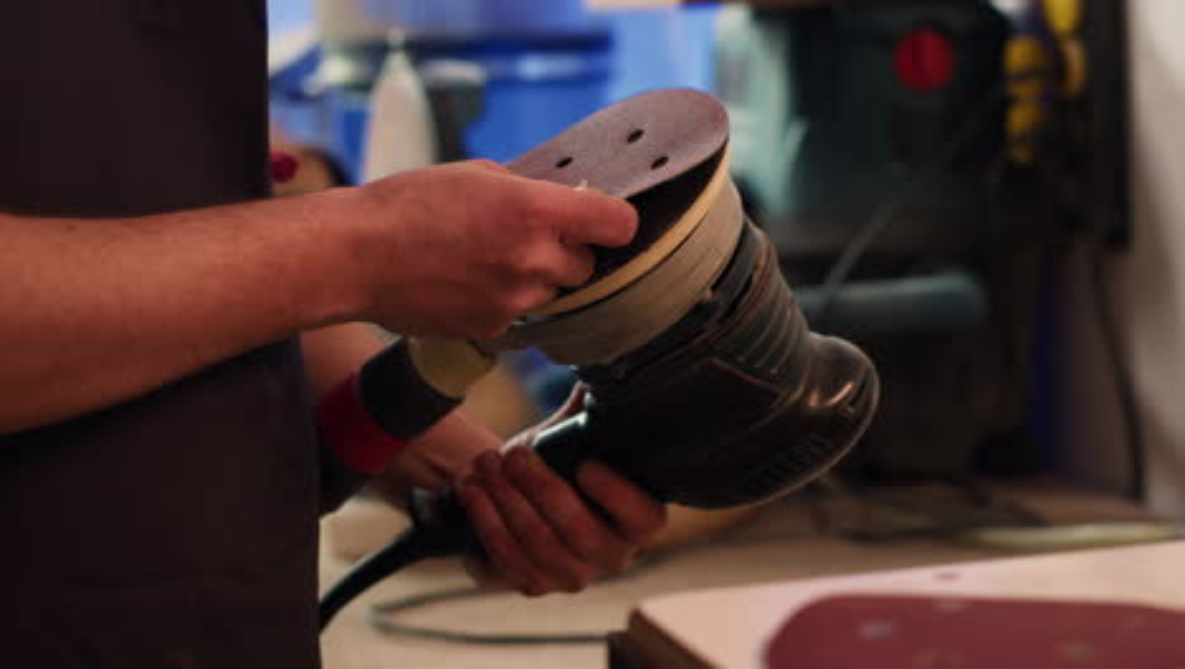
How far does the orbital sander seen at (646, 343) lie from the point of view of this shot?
That's 1.24 m.
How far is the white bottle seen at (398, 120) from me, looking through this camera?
Looks like 2.14 m.
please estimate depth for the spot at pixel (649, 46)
About 2.72 m.
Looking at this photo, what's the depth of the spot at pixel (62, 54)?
Somewhere near 1.13 m.
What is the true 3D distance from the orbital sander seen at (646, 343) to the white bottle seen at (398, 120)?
I'd say 0.95 m.
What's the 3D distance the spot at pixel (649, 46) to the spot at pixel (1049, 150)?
0.67 m or so.
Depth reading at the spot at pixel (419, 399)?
About 1.35 m.
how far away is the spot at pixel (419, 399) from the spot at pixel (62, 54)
About 0.33 m, straight-line.
